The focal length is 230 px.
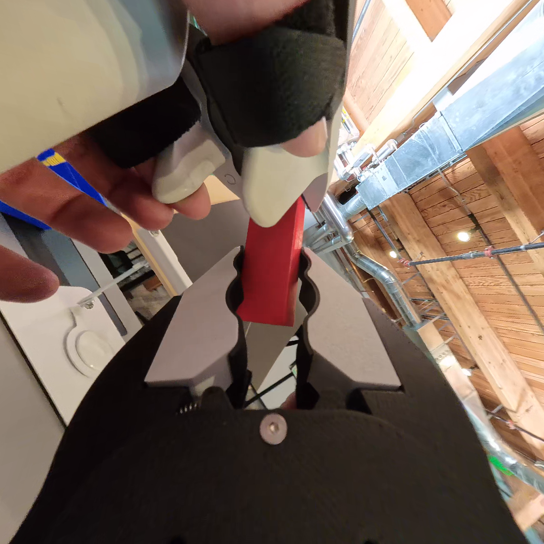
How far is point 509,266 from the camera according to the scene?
243.7cm

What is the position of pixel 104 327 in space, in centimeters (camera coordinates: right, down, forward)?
(-27.9, 9.3, 38.0)

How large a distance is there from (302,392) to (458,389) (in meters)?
4.25

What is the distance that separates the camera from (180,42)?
0.06 meters

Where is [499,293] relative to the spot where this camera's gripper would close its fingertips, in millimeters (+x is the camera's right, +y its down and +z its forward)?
(2686, 267, 2537)

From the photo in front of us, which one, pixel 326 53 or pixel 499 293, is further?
pixel 499 293

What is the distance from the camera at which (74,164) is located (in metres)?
0.09

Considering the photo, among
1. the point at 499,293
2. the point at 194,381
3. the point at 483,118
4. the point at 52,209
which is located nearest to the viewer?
the point at 194,381

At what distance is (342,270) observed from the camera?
15.698ft

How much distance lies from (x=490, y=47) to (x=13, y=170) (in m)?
2.56

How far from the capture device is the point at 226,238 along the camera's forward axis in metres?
0.40

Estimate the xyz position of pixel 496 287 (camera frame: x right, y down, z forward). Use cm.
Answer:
(264.7, 18.6, 269.4)

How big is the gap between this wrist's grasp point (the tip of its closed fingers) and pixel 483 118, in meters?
1.86

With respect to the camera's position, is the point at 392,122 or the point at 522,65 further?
the point at 392,122

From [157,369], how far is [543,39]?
5.967 feet

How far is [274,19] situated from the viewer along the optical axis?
43mm

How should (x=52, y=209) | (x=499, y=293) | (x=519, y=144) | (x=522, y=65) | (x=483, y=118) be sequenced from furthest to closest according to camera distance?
(x=499, y=293) → (x=519, y=144) → (x=483, y=118) → (x=522, y=65) → (x=52, y=209)

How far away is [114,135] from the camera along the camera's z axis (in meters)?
0.08

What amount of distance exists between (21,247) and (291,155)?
0.44 m

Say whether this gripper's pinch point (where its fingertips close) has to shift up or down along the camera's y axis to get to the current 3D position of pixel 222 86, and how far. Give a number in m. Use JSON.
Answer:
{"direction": "up", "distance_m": 0.028}

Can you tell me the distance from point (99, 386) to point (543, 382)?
178.36 inches

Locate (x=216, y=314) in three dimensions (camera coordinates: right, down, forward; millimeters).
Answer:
(-20, 16, 84)

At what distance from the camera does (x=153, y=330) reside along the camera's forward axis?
3.06 inches

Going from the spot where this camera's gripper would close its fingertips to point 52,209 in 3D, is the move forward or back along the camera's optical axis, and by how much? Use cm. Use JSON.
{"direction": "back", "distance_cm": 6.9}

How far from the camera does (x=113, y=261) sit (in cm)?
198.8

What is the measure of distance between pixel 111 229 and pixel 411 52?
129.02 inches

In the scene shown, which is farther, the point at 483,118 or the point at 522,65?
the point at 483,118
